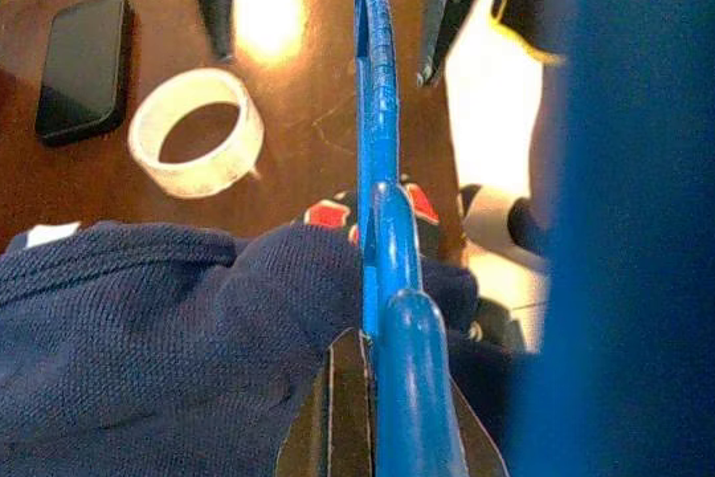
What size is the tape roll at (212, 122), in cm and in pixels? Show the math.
True size ≈ 8.1 cm
Edges: (144, 168), (250, 98)
Size in the image = sqrt((250 - 144)^2 + (168 - 98)^2) = 127 px
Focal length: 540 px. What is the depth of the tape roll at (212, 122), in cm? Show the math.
Depth = focal length * true size / size in the image = 540 * 8.1 / 127 = 34.4 cm
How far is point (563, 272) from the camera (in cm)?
6.4
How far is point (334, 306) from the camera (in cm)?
11.4
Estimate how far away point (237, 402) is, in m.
0.110
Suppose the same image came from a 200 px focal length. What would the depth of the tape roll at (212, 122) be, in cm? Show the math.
Depth = focal length * true size / size in the image = 200 * 8.1 / 127 = 12.8 cm
